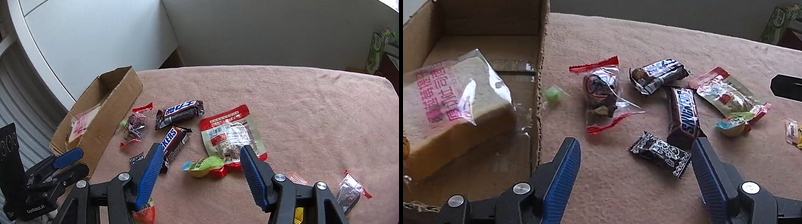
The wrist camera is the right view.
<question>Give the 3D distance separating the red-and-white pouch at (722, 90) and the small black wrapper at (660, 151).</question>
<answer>They're about 5.5 in apart.</answer>
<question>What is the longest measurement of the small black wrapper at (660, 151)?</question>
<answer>Probably 2.0 in.</answer>
